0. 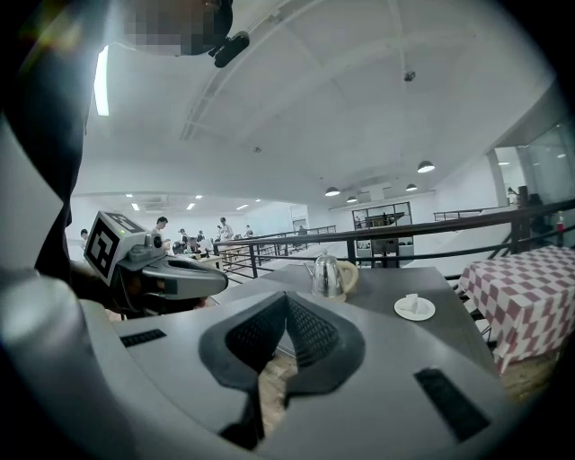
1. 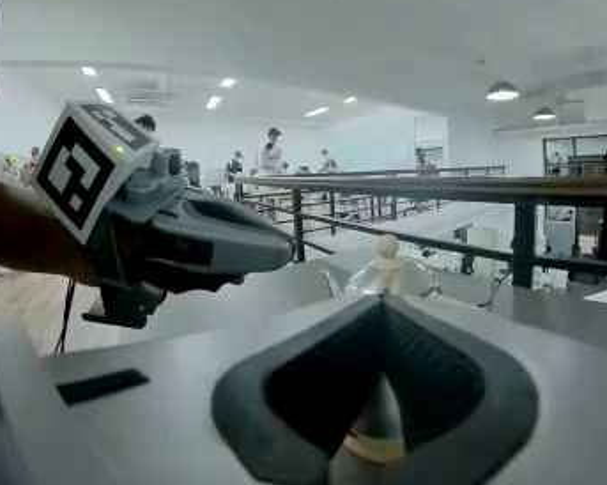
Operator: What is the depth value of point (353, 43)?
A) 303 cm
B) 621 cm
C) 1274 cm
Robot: A
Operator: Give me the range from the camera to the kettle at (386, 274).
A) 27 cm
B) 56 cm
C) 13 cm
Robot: A
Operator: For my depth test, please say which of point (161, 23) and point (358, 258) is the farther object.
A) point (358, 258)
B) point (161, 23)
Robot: B
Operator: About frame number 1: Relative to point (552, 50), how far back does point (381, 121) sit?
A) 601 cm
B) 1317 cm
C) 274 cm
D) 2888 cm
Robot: C
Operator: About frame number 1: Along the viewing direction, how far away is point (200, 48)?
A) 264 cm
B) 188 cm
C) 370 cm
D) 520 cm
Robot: A
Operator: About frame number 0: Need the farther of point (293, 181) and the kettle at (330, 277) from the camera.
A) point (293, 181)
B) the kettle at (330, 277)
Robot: A
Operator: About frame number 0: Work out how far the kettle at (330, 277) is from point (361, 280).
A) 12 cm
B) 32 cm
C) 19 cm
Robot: B
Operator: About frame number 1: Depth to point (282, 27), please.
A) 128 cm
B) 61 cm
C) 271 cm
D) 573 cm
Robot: C
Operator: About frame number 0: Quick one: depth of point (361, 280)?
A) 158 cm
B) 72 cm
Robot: B
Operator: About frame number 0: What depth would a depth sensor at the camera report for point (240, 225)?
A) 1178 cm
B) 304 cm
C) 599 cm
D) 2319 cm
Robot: C
